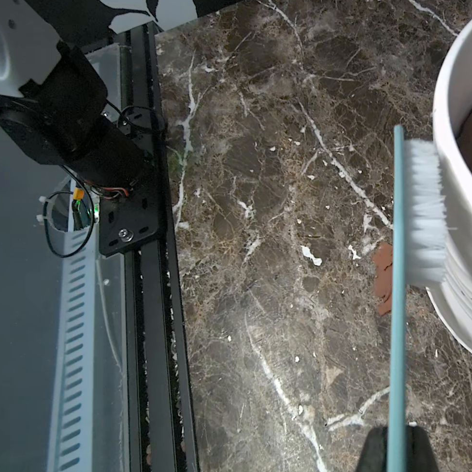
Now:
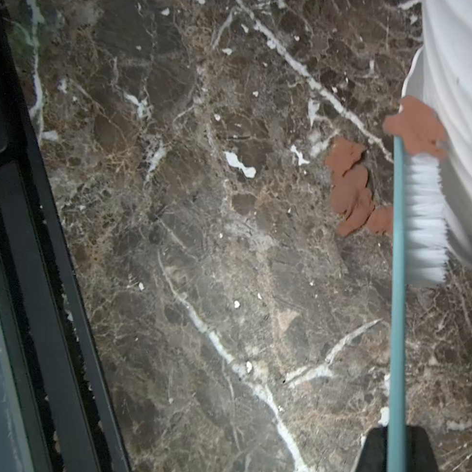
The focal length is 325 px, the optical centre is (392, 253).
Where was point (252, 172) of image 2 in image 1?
[319, 261]
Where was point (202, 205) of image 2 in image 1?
[281, 282]
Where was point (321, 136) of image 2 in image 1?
[370, 240]
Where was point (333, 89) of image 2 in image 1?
[382, 208]
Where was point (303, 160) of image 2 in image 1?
[356, 256]
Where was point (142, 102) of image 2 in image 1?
[248, 207]
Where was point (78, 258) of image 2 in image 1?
[188, 313]
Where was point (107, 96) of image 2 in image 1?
[226, 201]
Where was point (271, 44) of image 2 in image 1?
[341, 174]
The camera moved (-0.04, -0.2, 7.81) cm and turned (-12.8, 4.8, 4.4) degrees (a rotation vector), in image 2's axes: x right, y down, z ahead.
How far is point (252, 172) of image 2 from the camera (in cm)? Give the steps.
Match in image 1: (319, 261)
Lens distortion: small
With the camera's turn undone = (319, 261) rotated by (12.8, -4.8, -4.4) degrees = (286, 194)
Parallax in x = 286 − 252 = 34 px
Pixels from centre = 286 − 392 = -106 px
Depth = (focal length × move right − pixels from centre × move ahead) ÷ parallax = (325 × (-0.04) − (-106) × 7.81) ÷ 34 = (-13 − (-827.86)) ÷ 34 = 814.86 ÷ 34 = 24.0 cm
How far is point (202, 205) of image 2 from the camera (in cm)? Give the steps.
Match in image 1: (281, 282)
Lens distortion: small
With the camera's turn undone = (281, 282) rotated by (12.8, -4.8, -4.4) degrees = (249, 219)
Parallax in x = 249 − 202 = 47 px
Pixels from centre = 249 − 392 = -143 px
Depth = (focal length × move right − pixels from centre × move ahead) ÷ parallax = (325 × (-0.04) − (-143) × 7.81) ÷ 47 = (-13 − (-1116.83)) ÷ 47 = 1103.83 ÷ 47 = 23.5 cm
